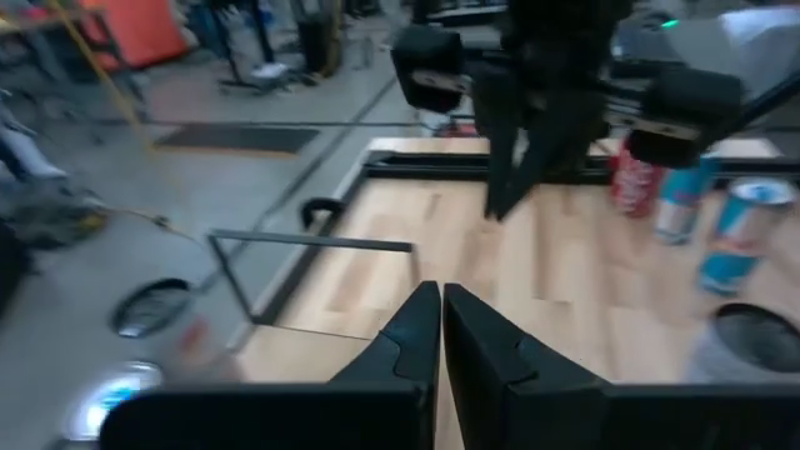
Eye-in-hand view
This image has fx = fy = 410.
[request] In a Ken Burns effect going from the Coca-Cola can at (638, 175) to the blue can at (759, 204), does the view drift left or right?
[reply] right
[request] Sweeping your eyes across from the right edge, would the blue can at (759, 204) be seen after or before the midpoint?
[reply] before
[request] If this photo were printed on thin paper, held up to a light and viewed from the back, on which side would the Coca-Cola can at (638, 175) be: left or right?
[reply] left
